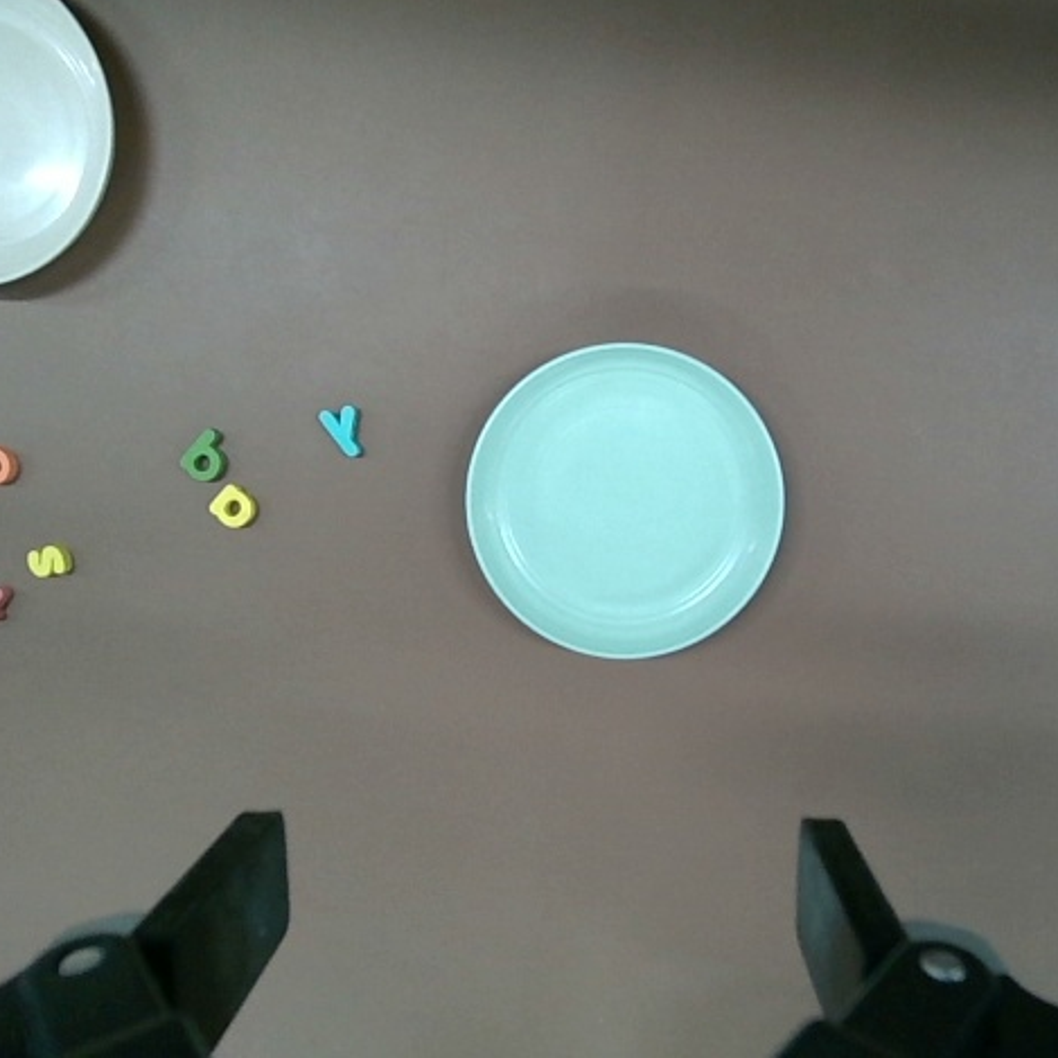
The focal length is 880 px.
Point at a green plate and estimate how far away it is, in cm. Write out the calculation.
Pixel: (626, 477)
Endpoints: (468, 500), (783, 500)
Size in the image = 783 - 468 = 315 px
Physical size ≈ 19.9 cm
Distance = focal length * physical size / size in the image = 880 * 19.9 / 315 = 55.6 cm
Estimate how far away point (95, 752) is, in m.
0.608
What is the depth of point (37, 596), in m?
0.594
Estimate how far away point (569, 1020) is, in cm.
62.2
